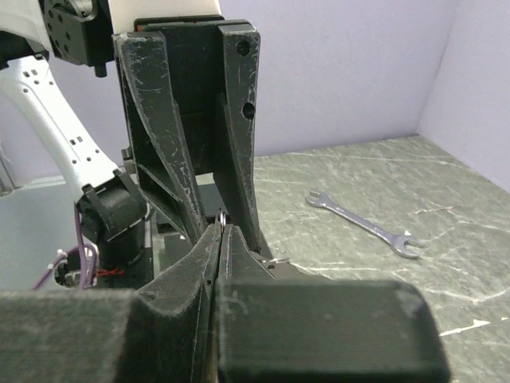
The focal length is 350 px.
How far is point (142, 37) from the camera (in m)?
0.161
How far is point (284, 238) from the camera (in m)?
0.592
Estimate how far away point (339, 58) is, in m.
0.761
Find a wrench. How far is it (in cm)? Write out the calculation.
Pixel: (318, 199)
Endpoints: (309, 197), (406, 245)
Size in the image = √((406 - 309)² + (245 - 197)²) = 108 px
Real size ≈ 19.3 cm
Distance = focal length × real size / size in the image = 350 × 19.3 / 108 = 62.5 cm
